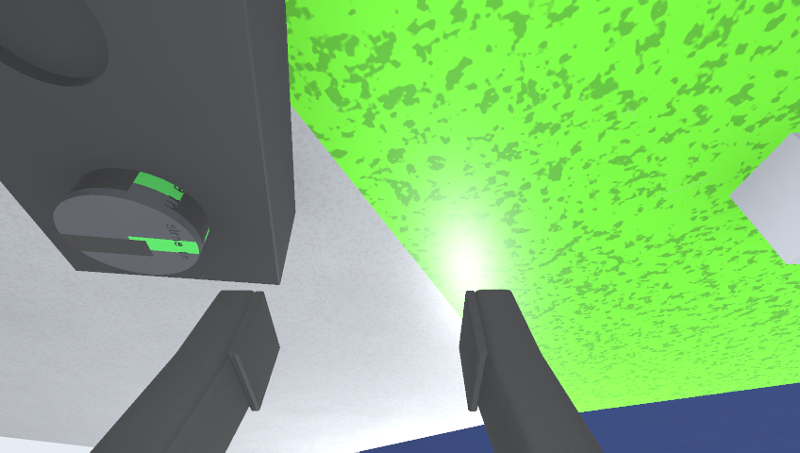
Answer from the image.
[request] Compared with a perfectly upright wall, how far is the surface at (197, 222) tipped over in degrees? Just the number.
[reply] 0
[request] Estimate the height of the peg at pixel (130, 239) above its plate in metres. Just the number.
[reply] 0.011
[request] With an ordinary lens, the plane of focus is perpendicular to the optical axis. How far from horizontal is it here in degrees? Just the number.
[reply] 50
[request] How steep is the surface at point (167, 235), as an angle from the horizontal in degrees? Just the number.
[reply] 0
